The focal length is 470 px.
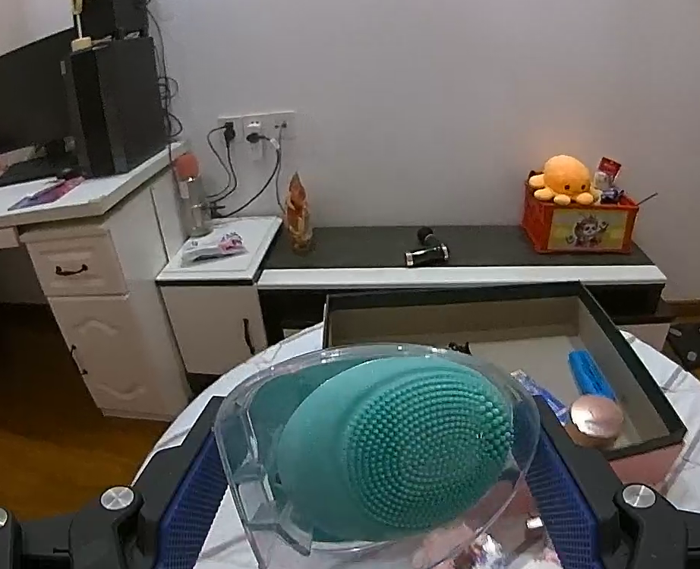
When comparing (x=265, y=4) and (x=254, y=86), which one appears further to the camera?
(x=254, y=86)

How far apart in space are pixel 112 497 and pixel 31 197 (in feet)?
4.525

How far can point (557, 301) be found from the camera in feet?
1.586

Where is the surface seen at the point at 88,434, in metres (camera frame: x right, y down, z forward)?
(-0.855, 0.484, 1.298)

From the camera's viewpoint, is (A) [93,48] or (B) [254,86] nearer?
(A) [93,48]

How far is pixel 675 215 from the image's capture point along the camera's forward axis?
4.658ft

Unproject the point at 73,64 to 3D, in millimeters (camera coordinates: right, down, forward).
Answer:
(-746, -581, 989)

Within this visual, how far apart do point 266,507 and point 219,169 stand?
1.505 m

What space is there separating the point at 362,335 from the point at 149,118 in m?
1.122

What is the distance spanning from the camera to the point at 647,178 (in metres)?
1.371

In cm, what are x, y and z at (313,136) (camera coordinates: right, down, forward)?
(-11.5, -46.1, 140.8)

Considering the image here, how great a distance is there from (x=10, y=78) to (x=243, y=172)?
0.940 m

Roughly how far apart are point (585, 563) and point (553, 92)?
4.898ft

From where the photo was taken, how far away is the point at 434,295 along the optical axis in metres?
0.482

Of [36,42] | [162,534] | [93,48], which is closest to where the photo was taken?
[162,534]

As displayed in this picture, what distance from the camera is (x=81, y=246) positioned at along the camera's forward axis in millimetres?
1036

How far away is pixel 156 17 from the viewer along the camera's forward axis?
4.024 ft

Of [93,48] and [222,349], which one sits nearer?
[93,48]

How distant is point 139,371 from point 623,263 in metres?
1.461

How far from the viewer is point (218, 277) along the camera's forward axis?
4.074 ft

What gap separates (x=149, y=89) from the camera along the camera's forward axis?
4.020 ft

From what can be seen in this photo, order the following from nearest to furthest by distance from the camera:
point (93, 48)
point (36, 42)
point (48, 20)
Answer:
point (93, 48) < point (36, 42) < point (48, 20)

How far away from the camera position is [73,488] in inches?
43.45
